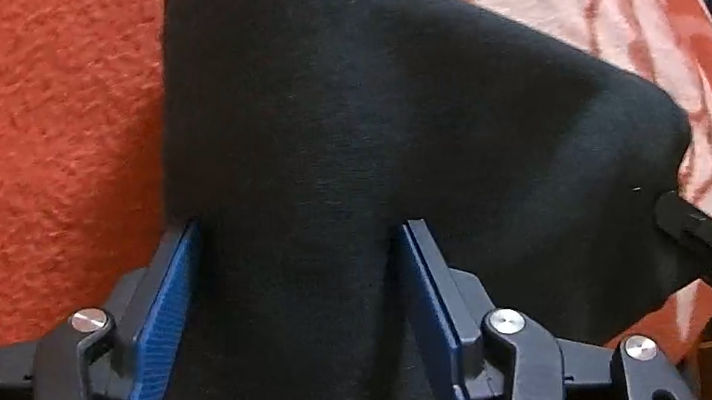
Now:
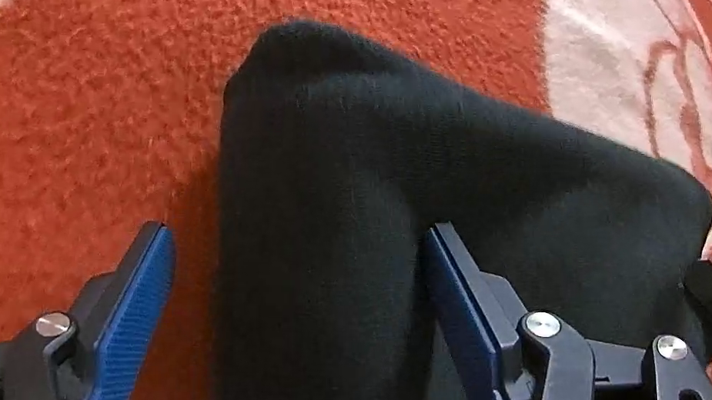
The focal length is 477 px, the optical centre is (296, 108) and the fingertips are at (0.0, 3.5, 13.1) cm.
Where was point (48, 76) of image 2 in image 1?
[1, 17]
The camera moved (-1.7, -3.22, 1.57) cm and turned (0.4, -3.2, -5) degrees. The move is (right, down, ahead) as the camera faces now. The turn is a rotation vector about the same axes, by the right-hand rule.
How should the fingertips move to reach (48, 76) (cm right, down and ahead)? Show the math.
In image 1: (1, 17)
Lens distortion: too large to triangulate
Depth by eye ≈ 14.5 cm
Right of the camera ≈ -8.3 cm
Down from the camera ≈ -1.1 cm
Offset = (right, down, depth) − fingertips = (-8.3, -1.1, 14.5) − (0.0, 3.5, 13.1) = (-8.3, -4.6, 1.4) cm
Between the fingers? no
